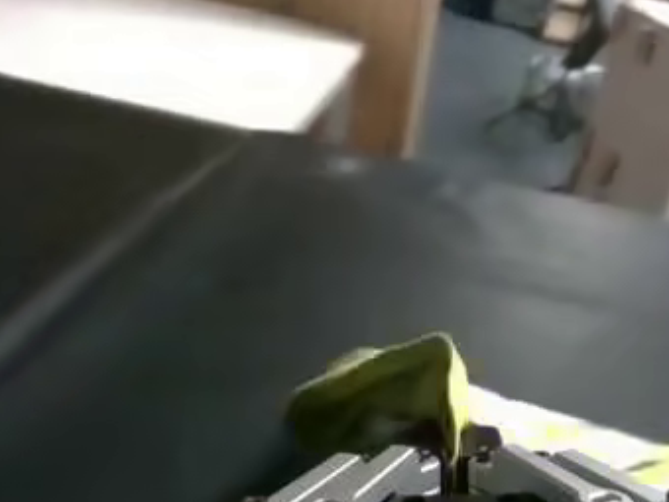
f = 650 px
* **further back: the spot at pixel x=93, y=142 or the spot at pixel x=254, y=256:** The spot at pixel x=93, y=142.
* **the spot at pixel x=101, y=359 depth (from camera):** 36.1 cm.
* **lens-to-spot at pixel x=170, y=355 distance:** 37.8 cm.
